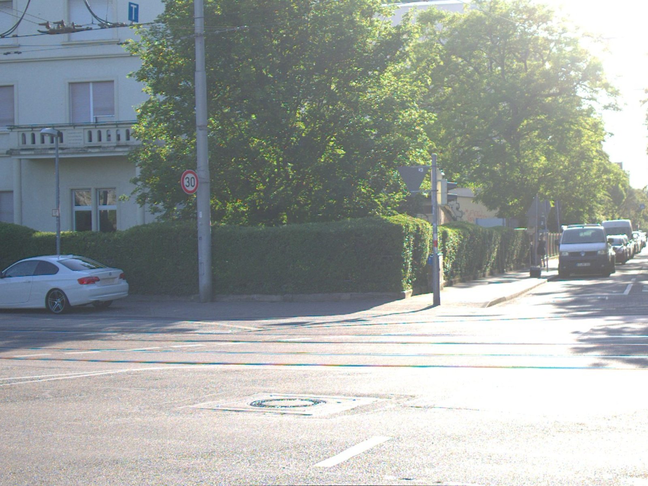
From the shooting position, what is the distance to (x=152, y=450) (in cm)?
949

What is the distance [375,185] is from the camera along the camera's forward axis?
129 feet

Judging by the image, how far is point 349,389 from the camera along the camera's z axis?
1347 centimetres

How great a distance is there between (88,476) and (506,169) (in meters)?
65.0

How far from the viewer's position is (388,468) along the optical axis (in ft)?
28.5

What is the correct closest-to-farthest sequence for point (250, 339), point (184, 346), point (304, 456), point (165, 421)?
1. point (304, 456)
2. point (165, 421)
3. point (184, 346)
4. point (250, 339)

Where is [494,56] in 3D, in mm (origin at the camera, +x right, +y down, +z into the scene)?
(8798, -9574, 71643)

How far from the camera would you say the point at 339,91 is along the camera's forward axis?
132 ft

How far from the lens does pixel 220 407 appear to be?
1223 cm

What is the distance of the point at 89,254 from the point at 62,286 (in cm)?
119

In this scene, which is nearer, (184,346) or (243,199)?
(184,346)

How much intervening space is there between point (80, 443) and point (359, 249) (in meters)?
24.3

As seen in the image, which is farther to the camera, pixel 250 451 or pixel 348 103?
pixel 348 103

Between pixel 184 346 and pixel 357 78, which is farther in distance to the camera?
pixel 357 78

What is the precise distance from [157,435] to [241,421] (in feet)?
3.60

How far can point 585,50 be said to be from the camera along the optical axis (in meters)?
70.4

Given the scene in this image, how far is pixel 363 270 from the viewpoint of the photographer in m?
34.2

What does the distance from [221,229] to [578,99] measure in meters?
42.6

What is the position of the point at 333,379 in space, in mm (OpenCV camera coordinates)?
(99, 1428, 14594)

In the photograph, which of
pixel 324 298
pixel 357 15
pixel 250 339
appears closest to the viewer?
pixel 250 339

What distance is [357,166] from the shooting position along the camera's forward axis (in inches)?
1548

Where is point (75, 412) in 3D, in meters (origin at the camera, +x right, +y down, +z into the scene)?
(-2.12, 1.44, 11.86)

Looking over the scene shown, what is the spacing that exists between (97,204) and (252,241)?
24.1 metres
